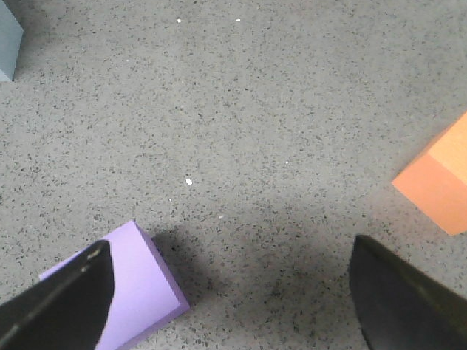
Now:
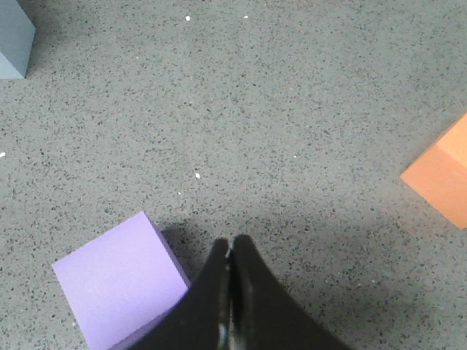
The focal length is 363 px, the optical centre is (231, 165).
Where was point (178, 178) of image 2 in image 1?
[169, 184]
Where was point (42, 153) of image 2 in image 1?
[30, 159]
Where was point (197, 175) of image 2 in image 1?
[188, 181]
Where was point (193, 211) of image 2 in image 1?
[184, 218]
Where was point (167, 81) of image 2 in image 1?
[158, 85]
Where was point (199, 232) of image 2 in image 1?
[190, 240]
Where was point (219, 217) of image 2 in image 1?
[211, 224]
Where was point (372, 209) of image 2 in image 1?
[363, 215]
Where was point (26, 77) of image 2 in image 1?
[13, 80]
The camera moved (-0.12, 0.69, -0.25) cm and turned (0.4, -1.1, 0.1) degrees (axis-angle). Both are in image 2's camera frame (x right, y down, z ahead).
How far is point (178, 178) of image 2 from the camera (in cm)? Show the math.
Match in image 1: (169, 184)
Lens distortion: small
With the camera's turn undone = (169, 184) rotated by (-0.4, 1.1, -0.1) degrees = (176, 187)
Shift in y = 187 - 178 = 9 px, too small to triangulate
Depth ≈ 30.1 cm
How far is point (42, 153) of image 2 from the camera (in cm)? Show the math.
Match in image 1: (30, 159)
Lens distortion: small
With the camera's turn undone = (30, 159) rotated by (-0.4, 1.1, -0.1) degrees = (39, 162)
Shift in y = 162 - 153 = 9 px, too small to triangulate
Depth ≈ 30.9 cm
